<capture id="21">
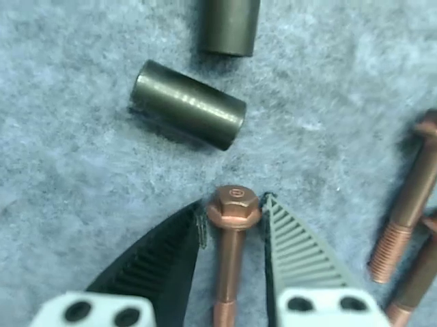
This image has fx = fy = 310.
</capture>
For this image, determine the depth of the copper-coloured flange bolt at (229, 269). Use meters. 0.117 m
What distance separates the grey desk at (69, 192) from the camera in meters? 0.112 m
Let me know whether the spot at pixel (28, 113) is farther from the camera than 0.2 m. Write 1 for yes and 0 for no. 0
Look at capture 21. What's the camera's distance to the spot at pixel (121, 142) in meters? 0.108 m
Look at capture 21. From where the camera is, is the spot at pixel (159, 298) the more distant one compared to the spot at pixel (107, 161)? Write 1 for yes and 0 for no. 0
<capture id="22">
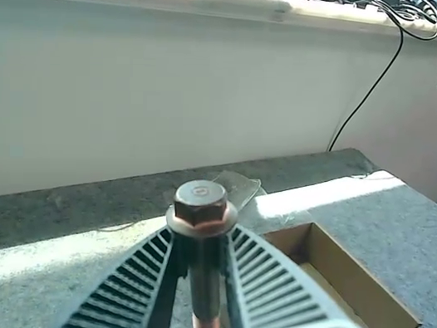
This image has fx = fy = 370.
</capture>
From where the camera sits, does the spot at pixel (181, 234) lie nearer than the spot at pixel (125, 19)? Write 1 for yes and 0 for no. 1
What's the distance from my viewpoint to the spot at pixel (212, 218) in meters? 0.117 m
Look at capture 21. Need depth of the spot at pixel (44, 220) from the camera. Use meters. 0.114 m
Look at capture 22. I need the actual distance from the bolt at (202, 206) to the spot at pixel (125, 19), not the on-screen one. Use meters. 0.386 m
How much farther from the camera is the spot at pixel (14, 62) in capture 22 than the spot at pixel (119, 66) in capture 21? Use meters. 0.301 m
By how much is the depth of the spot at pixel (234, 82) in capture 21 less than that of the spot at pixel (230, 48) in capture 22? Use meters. 0.427 m
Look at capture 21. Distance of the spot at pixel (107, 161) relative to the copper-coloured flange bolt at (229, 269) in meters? 0.060 m
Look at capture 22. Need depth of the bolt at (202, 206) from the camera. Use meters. 0.115 m
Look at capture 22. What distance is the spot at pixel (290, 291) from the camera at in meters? 0.091 m
